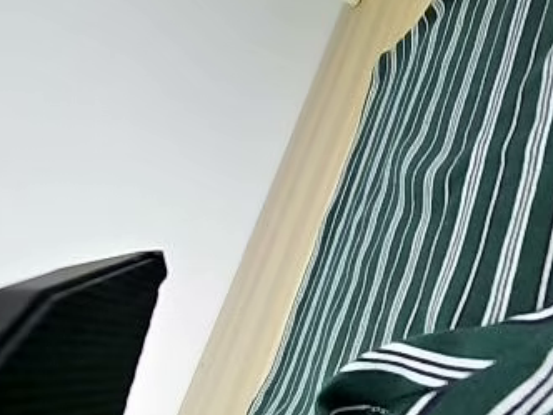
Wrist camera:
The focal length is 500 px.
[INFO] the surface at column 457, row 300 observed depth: 199mm
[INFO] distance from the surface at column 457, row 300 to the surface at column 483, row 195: 48mm
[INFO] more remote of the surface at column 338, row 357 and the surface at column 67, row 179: the surface at column 67, row 179
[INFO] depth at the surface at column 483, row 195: 210mm
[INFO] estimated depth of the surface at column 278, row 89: 755mm
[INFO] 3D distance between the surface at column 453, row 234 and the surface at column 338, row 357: 110mm
